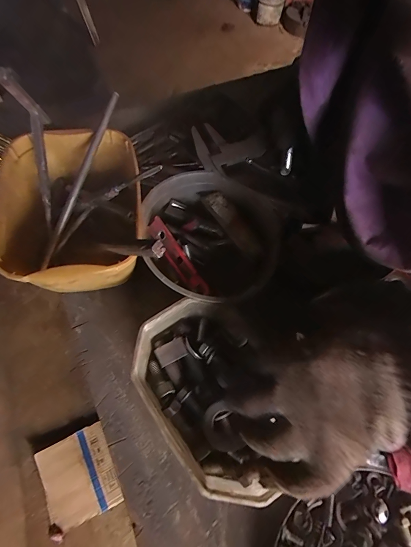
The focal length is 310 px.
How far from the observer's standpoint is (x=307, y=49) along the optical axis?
0.228 meters

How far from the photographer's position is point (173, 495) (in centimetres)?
29.6

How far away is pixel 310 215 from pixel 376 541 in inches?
13.67

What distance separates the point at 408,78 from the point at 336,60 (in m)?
0.081

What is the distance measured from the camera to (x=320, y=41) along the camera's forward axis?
21.8cm

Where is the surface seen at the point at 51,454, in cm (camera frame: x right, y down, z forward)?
(-42.8, 50.6, 87.0)

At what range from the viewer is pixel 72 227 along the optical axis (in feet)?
1.183

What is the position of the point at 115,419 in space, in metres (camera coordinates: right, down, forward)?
(-0.093, 0.150, 0.320)

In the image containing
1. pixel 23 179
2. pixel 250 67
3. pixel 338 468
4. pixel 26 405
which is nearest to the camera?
pixel 338 468

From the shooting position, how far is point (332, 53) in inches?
8.51

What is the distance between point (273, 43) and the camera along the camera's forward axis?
1788 mm

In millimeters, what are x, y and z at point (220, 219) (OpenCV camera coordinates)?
(18, -67, 385)

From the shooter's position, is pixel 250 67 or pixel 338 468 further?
pixel 250 67

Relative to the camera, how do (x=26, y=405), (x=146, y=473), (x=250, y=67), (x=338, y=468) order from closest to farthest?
(x=338, y=468)
(x=146, y=473)
(x=26, y=405)
(x=250, y=67)

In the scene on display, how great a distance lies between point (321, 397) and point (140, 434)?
7.55 inches

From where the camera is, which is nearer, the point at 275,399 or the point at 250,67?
the point at 275,399

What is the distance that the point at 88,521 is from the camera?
819mm

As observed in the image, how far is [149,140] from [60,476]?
90.8cm

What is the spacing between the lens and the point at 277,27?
179.7cm

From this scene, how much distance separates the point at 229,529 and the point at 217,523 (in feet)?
0.039

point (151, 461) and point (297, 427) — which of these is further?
point (151, 461)

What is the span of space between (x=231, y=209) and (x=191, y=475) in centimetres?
28.4

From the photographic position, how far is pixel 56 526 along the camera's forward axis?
2.635 ft
